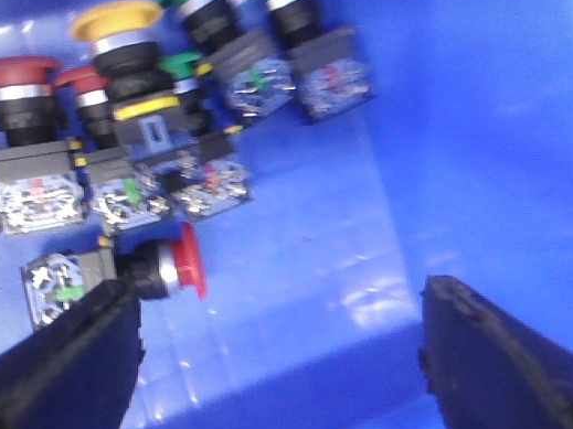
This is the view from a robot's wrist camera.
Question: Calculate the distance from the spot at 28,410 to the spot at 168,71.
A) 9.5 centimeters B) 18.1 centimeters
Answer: B)

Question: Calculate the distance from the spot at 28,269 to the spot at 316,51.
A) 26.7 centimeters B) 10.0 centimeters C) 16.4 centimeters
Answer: C)

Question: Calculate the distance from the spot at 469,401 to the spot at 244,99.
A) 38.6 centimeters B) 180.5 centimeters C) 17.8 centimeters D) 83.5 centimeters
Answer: C)

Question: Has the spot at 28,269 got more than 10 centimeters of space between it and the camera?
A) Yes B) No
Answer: A)

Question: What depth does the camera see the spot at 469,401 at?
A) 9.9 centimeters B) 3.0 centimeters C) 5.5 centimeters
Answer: A)

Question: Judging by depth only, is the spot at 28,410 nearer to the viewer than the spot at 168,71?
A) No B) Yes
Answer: B)

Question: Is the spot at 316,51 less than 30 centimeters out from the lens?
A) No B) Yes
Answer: B)

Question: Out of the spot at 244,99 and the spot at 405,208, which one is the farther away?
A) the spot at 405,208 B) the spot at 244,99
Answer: A)

